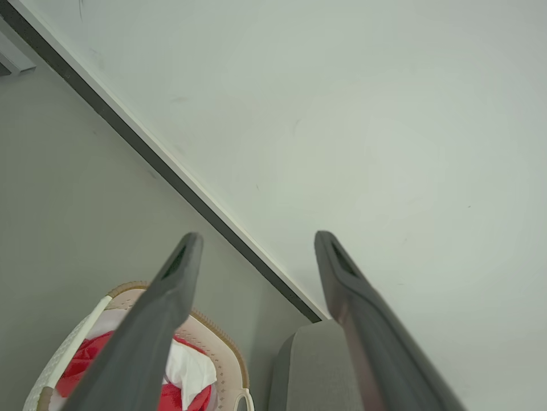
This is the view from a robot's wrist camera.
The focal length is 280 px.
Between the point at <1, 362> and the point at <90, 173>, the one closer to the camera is the point at <1, 362>.
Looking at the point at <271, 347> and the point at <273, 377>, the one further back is the point at <271, 347>.
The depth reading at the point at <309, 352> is 65.2 cm.
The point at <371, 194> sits 71.8 cm from the camera.
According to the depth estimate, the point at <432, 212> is 72.7 cm from the camera.
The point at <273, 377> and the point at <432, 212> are 57.9 cm apart.
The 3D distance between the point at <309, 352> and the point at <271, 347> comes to 18.1 cm.
